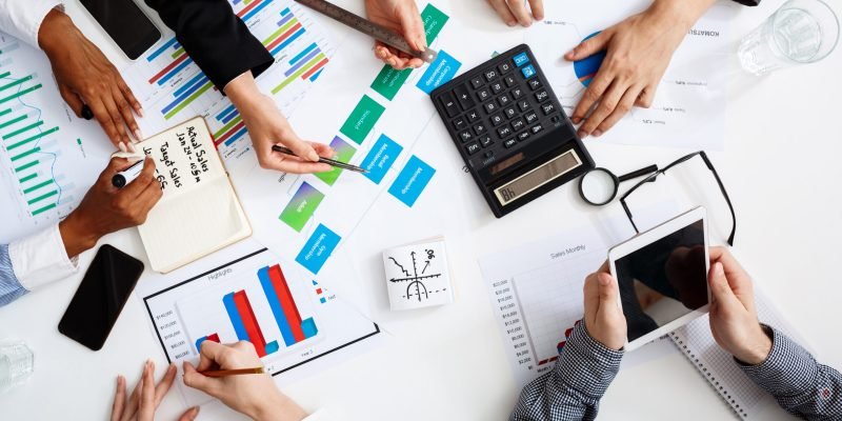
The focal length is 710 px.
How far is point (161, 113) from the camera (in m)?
1.010
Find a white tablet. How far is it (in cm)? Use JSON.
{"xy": [663, 277], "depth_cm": 88.9}
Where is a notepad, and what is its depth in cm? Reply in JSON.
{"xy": [189, 199], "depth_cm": 99.1}
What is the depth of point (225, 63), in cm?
96.0
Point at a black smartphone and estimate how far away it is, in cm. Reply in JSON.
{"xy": [100, 297], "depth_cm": 99.6}
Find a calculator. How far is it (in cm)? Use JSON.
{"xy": [510, 131], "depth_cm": 96.9}
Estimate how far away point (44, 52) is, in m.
1.015
